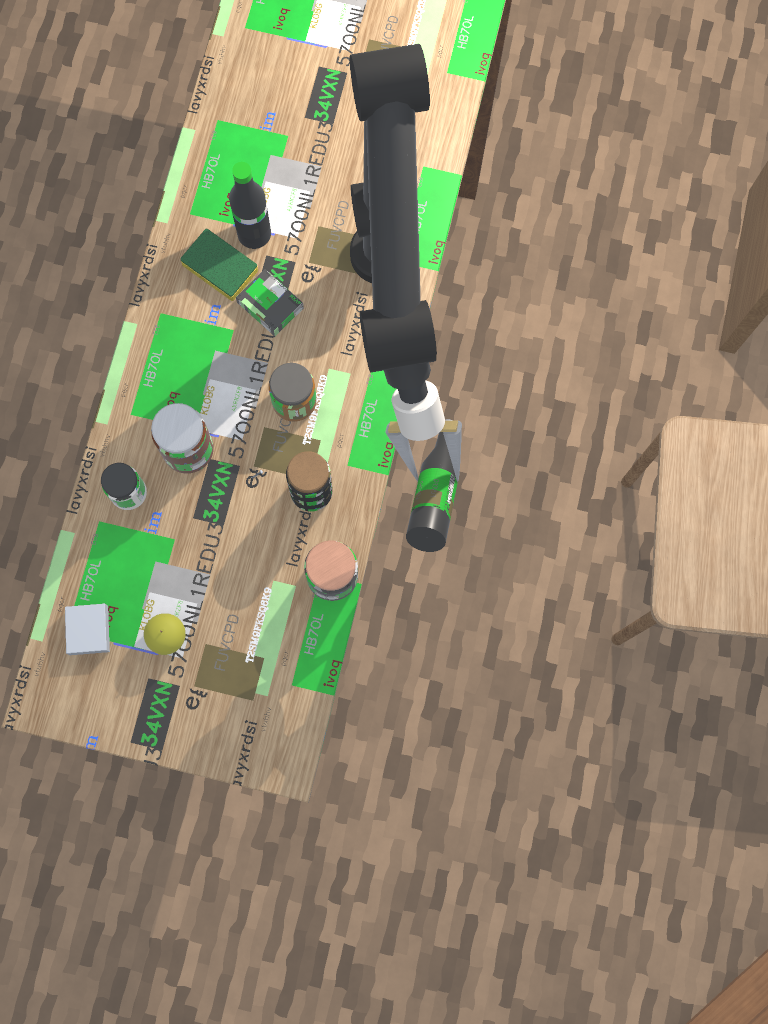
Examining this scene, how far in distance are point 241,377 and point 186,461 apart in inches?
8.05

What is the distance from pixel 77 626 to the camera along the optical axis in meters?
2.054

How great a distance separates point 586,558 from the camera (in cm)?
299.3

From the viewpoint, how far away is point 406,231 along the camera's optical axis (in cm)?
166.6

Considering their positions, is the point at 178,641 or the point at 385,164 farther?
the point at 178,641

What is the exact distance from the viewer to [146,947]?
2790mm

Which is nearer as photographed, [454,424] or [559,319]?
[454,424]

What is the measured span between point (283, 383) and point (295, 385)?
0.066 feet

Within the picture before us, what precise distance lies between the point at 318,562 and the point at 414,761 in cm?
102.2

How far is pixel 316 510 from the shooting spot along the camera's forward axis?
2121 mm

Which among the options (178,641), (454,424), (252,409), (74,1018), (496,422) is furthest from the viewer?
(496,422)

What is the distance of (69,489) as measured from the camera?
3.012 m

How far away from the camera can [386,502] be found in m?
3.016

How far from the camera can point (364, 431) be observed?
7.090 ft

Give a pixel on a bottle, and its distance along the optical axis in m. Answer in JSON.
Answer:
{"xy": [249, 208], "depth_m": 2.087}

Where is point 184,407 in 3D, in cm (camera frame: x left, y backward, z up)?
(32.0, -202.7, 16.7)

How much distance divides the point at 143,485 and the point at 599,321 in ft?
4.754

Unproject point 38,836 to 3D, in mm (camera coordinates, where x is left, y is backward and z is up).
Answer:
(775, -2838, -728)
